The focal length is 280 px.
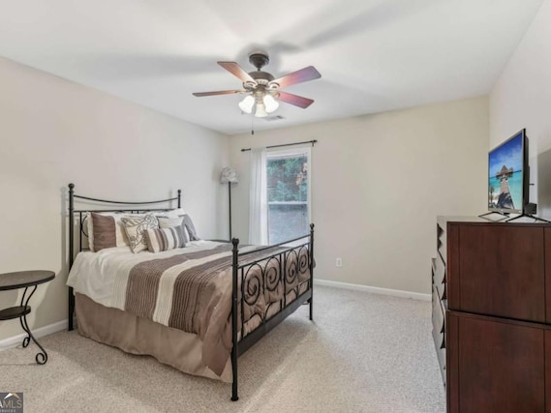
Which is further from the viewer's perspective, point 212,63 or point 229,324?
point 212,63

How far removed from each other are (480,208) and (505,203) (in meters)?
1.71

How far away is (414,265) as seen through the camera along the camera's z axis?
362cm

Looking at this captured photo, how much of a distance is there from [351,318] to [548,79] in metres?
2.51

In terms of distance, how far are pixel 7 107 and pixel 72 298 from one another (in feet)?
5.97

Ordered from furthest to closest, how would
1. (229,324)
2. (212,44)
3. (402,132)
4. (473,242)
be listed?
1. (402,132)
2. (212,44)
3. (229,324)
4. (473,242)

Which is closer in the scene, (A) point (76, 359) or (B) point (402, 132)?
(A) point (76, 359)

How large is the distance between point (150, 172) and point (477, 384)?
3.69 meters

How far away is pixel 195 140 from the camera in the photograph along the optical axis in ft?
14.2

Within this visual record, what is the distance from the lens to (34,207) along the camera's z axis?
2.53m

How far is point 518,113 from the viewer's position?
224 cm

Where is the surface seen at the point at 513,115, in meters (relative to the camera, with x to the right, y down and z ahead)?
(1.97, -0.75, 2.36)

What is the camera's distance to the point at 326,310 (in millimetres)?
3248

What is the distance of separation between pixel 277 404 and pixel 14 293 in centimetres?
243

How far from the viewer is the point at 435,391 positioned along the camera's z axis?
1883mm

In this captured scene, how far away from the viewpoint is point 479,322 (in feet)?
4.88

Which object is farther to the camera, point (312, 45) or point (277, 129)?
point (277, 129)

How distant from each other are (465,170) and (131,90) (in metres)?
3.90

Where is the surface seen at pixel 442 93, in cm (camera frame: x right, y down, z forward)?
(185, -126, 317)

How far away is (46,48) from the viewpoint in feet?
7.27

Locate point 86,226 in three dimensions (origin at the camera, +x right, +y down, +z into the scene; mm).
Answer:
(-1937, 208, 2856)

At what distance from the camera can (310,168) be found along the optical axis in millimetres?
4298

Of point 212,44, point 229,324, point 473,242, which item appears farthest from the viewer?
point 212,44
